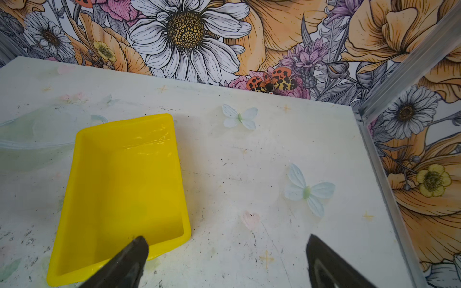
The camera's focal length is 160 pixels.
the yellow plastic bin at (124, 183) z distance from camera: 33.7 cm.
